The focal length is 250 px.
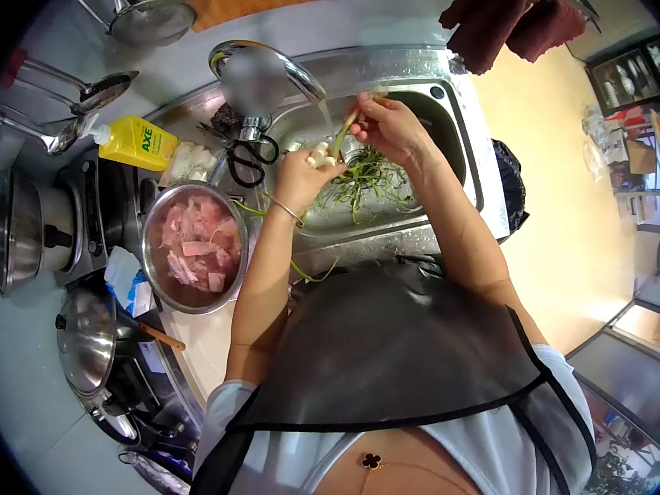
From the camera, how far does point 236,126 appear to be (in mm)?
478

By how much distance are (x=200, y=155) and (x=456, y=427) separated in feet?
2.004

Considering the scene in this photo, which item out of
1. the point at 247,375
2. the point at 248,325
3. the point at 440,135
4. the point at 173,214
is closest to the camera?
the point at 247,375

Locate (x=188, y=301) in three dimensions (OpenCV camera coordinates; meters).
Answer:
(-0.306, 0.112, 0.475)

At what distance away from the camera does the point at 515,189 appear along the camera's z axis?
2.741 ft

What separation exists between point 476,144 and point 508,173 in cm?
52.0

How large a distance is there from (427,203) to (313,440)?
0.922 feet

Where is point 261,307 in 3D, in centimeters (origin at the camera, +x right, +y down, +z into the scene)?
(-8.7, 7.4, 30.7)

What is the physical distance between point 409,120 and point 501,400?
0.298 metres

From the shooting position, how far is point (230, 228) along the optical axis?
45.8 centimetres

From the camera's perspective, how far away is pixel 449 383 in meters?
0.162

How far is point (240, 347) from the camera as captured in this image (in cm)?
30.2

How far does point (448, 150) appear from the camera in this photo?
0.560m

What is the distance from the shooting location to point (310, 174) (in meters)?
0.319

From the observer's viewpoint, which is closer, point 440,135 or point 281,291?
point 281,291

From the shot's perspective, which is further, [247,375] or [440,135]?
[440,135]

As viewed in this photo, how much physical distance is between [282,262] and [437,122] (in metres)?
0.544

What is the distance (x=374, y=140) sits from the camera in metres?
0.316

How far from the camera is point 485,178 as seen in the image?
0.501 meters

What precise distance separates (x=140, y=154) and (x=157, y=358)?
52.9 cm

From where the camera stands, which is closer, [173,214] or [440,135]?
[173,214]

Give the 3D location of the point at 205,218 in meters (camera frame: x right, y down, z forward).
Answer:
(-0.243, -0.058, 0.451)

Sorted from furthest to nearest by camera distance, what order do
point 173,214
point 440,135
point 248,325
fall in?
point 440,135 > point 173,214 > point 248,325
